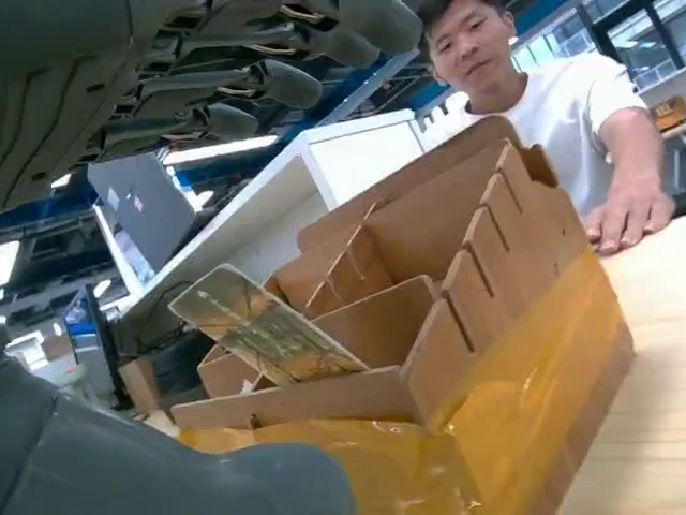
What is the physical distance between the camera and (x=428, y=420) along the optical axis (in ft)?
0.436

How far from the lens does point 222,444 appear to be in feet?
0.771

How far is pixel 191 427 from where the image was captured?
26.1 centimetres

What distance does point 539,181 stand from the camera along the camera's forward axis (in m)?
0.237

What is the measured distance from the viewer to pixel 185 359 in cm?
81.7
